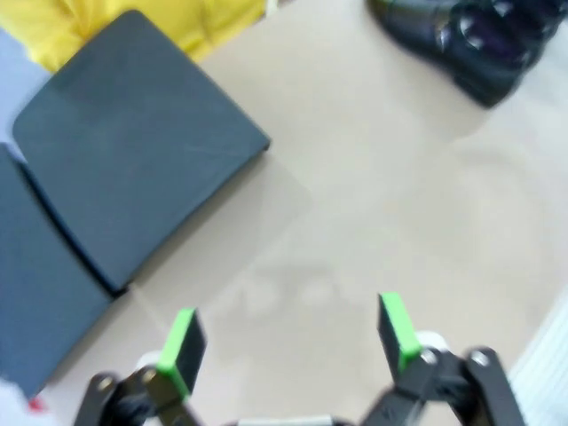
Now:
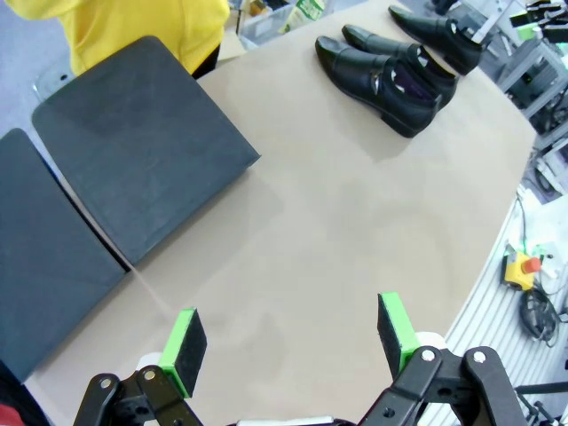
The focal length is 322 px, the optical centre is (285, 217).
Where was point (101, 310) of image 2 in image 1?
[103, 329]
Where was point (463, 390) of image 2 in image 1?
on the gripper
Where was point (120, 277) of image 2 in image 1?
[105, 306]
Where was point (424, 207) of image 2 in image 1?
[509, 205]
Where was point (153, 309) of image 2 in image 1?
[154, 333]
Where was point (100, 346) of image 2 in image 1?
[103, 367]
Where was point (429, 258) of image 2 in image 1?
[510, 277]
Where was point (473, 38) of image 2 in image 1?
out of view
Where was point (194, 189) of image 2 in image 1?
[188, 196]
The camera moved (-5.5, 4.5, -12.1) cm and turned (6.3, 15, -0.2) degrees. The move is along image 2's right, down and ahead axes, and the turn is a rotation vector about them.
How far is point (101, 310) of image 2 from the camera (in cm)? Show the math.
In image 1: (103, 329)
Lens distortion: too large to triangulate
Depth: about 36.7 cm
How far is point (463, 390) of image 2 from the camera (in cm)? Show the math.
In image 1: it moves with the camera, so can't triangulate
Depth: about 8.4 cm
